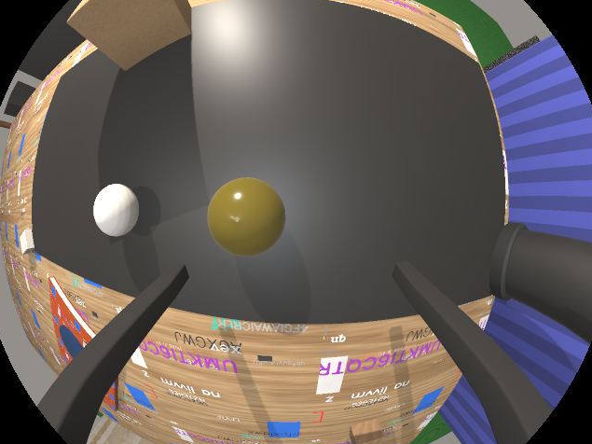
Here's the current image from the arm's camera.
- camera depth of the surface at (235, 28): 10.5 centimetres
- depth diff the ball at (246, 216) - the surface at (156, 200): -3.5 centimetres
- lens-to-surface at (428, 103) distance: 11.7 centimetres
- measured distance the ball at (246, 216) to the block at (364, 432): 26.5 centimetres
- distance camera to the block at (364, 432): 12.3 centimetres
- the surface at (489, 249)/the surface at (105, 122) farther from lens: the surface at (489, 249)
